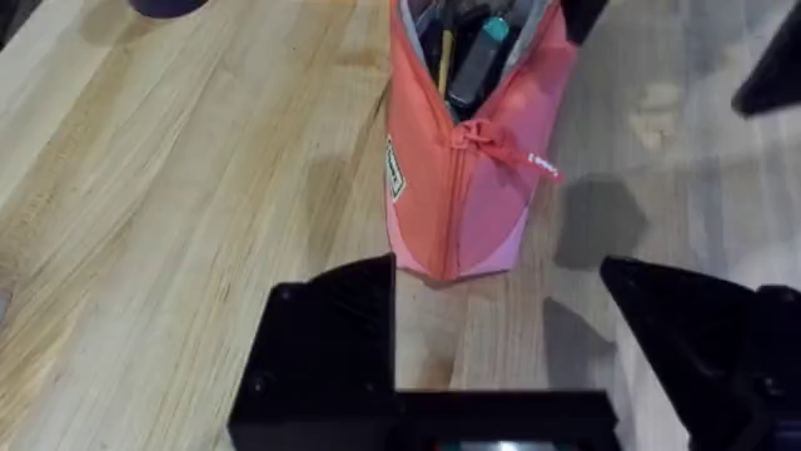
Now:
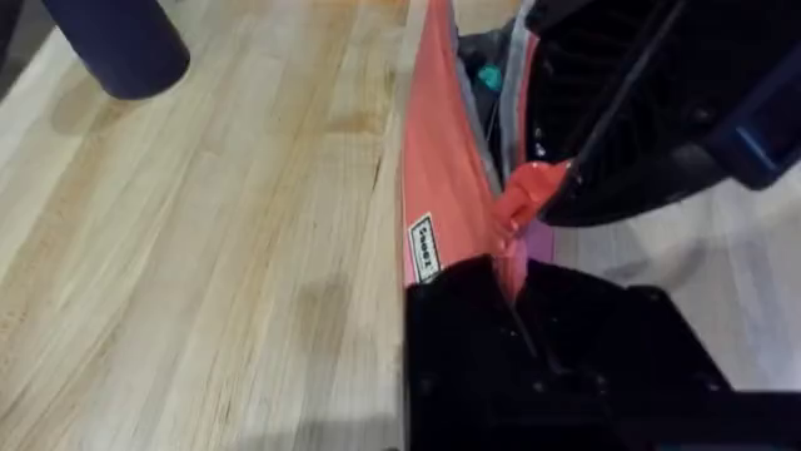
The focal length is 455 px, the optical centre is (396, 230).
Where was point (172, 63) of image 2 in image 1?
out of view
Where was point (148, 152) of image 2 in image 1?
[170, 66]
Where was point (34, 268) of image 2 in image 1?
[61, 158]
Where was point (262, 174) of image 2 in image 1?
[274, 96]
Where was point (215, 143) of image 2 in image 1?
[233, 64]
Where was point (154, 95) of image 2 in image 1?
[179, 16]
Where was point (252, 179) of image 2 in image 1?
[264, 100]
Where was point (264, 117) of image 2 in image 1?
[280, 45]
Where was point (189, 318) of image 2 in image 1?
[199, 213]
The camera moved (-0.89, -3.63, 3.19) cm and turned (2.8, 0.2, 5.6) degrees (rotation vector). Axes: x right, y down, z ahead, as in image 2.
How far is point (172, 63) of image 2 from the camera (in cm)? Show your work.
In image 1: out of view, so can't triangulate
Depth by eye ~ 36.2 cm
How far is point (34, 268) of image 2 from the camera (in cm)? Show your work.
In image 1: (61, 158)
Lens distortion: small
Without the rotation = (61, 158) rotated by (-2.8, -0.2, -5.6) degrees = (56, 213)
Disparity in y = 213 - 268 = -55 px
Pixels from centre = 213 - 230 = -17 px
Depth = (focal length * move down - pixels from centre * move ahead) / disparity = (455 * (-3.63) - (-17) * 3.19) / (-55) = (-1651.65 - (-54.23)) / (-55) = -1597.42 / (-55) = 29.0 cm
